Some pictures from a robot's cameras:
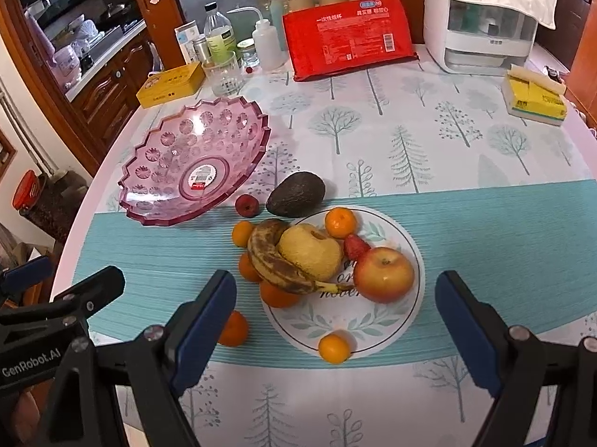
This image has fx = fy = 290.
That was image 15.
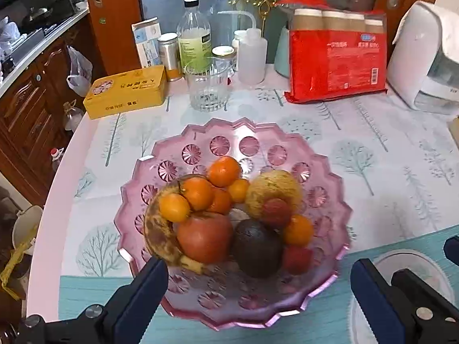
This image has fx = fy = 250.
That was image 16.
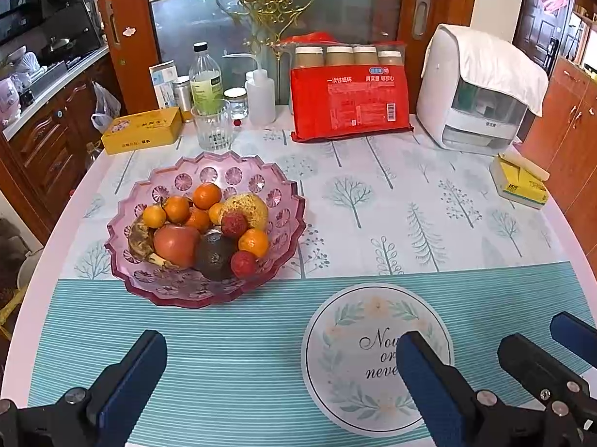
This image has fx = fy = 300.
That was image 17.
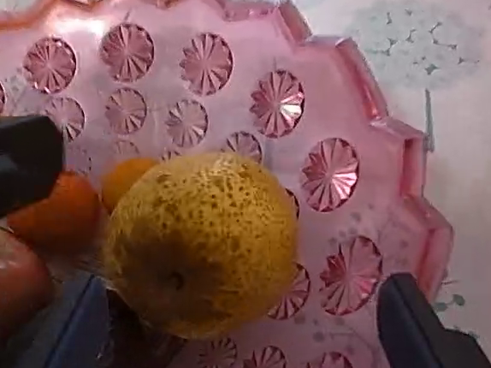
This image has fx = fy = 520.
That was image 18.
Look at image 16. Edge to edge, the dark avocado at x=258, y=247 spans 6 centimeters.
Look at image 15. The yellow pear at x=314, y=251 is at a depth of 30 centimeters.
